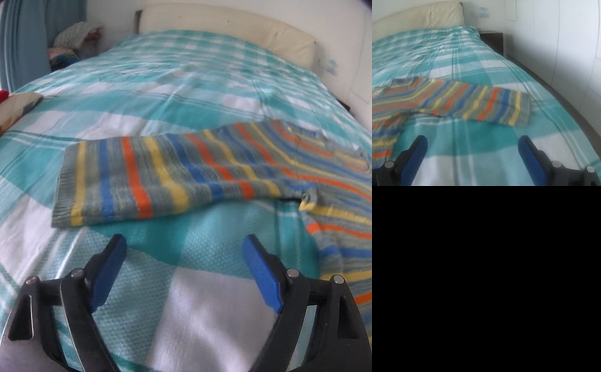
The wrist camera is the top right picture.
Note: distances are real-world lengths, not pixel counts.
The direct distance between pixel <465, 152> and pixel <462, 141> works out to 2 cm.
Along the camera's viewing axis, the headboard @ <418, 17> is 127 cm out.
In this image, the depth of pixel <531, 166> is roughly 8 cm.
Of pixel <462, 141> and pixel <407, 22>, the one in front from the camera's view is pixel <462, 141>.
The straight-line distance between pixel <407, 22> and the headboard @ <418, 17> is 15 cm.
